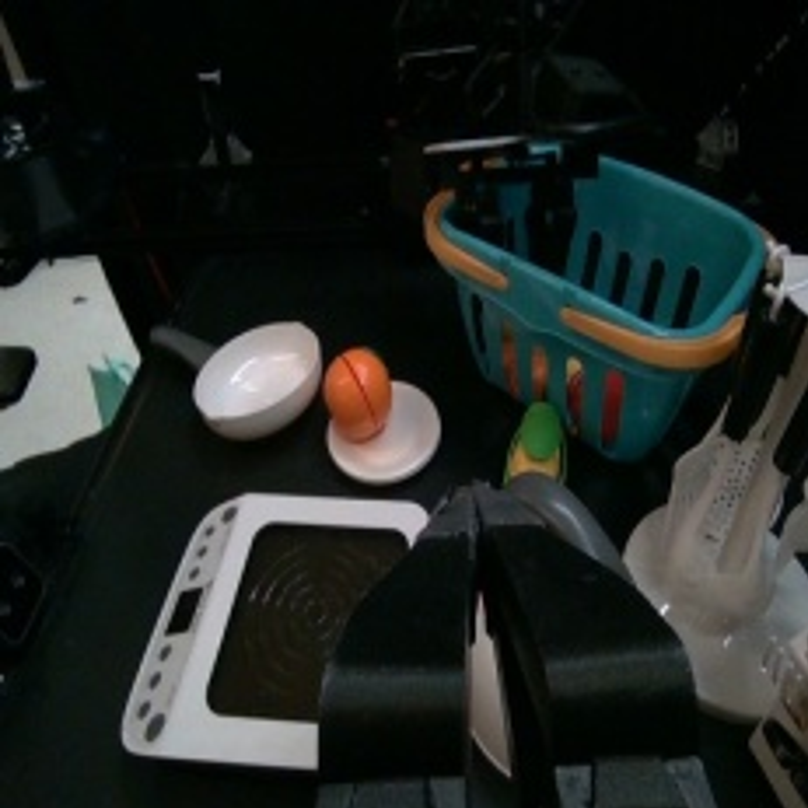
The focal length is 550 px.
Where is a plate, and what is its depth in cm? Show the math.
Pixel: (407, 435)
Endpoints: (344, 467), (431, 408)
Apparent size = √((431 - 344)² + (467 - 408)²) = 105 px
True size ≈ 9.6 cm
Depth = focal length · true size / apparent size = 550 · 9.6 / 105 = 50.3 cm
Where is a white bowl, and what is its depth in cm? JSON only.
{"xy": [260, 376], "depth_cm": 61.6}
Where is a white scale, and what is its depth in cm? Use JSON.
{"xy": [302, 599], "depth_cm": 41.3}
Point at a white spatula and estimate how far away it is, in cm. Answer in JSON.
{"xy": [750, 459], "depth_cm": 30.4}
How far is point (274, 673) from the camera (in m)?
0.377
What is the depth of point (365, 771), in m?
0.071
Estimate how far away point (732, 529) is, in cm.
32.2
